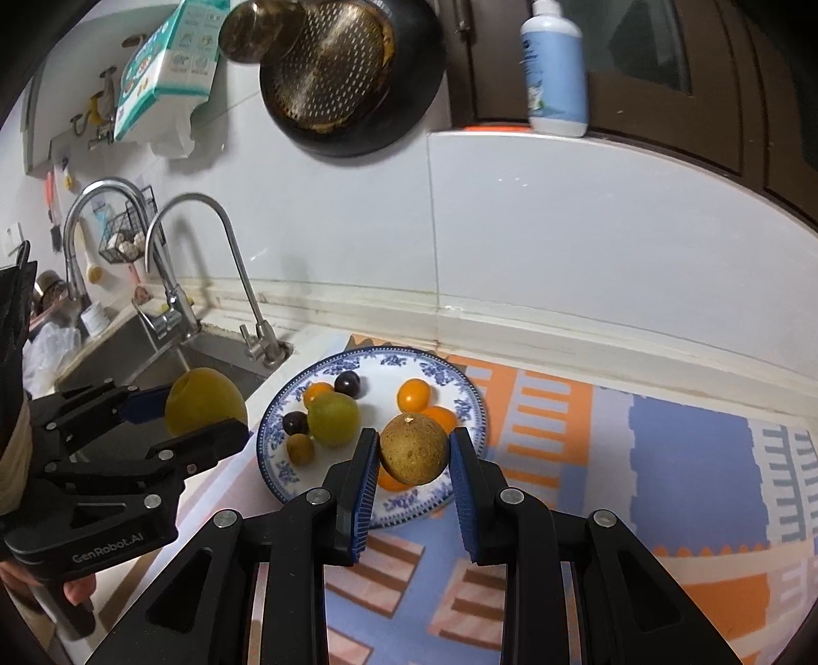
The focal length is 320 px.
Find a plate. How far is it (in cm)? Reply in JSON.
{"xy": [382, 368], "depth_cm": 35.0}
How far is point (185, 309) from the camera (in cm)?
48.7
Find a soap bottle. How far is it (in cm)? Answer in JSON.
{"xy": [546, 116], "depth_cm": 20.8}
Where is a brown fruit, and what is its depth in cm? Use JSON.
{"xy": [413, 442], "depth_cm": 10.7}
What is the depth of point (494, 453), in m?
0.26
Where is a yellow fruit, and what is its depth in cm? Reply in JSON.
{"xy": [203, 398], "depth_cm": 13.0}
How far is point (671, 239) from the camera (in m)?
0.21
